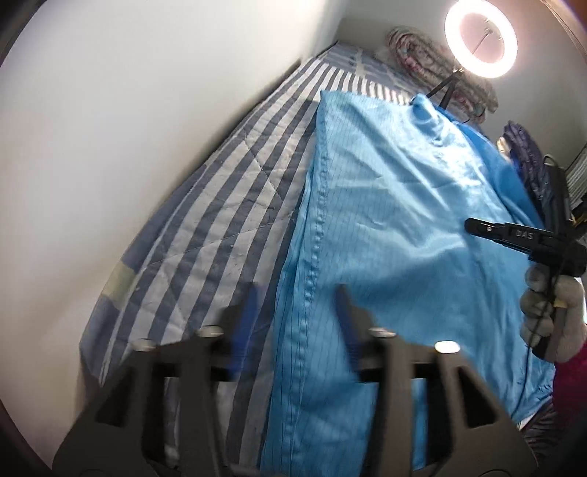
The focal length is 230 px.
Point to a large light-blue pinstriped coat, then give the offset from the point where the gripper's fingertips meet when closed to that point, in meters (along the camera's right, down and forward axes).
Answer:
[396,220], offset (0.105, -0.045, 0.079)

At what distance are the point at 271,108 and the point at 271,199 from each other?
0.529 ft

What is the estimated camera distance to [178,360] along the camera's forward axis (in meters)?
0.060

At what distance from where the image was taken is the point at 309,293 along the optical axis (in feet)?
0.487

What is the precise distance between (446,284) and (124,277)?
29.4 cm

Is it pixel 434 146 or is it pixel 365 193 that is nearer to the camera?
pixel 365 193

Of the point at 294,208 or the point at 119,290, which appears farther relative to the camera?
the point at 294,208

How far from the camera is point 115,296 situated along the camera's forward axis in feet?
0.383

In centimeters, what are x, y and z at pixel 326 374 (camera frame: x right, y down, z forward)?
(2.2, 9.4, 12.2)

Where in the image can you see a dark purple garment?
(524, 154)

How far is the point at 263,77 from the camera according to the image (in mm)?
324

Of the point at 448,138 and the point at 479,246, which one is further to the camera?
the point at 448,138

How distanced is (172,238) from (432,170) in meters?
0.359

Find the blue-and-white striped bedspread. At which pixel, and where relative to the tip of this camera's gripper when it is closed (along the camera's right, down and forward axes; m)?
[227,206], offset (-0.054, -0.055, 0.047)

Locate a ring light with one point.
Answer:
(480, 40)

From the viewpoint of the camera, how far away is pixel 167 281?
5.27 inches

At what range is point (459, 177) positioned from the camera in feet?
1.079

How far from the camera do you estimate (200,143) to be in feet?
0.742

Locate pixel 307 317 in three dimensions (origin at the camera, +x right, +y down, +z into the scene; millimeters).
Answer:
(9, 57, 137)

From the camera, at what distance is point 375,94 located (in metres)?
0.429

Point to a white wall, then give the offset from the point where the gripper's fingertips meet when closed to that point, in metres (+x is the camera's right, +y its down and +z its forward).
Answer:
(128, 121), offset (-0.116, -0.111, -0.019)

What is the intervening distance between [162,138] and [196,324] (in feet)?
0.509
